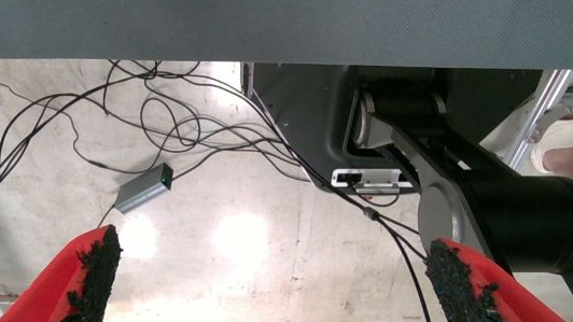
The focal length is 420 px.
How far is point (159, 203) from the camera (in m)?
1.579
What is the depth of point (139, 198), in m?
1.393
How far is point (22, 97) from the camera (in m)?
1.276
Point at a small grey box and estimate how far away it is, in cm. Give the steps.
Position in the image: (144, 191)
Edge pixels: (113, 205), (172, 172)
Span in the image = √((172 - 113)² + (205 - 172)²) = 68 px
Physical span ≈ 23.7 cm
Distance from the camera = focal length × physical span / span in the image = 420 × 23.7 / 68 = 146.4 cm
